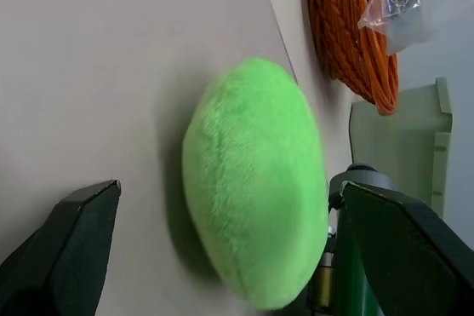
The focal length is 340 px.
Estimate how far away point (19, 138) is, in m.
0.078
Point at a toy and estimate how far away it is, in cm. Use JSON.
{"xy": [257, 183], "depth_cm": 11.2}
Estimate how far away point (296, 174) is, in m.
0.123
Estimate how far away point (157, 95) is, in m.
0.120
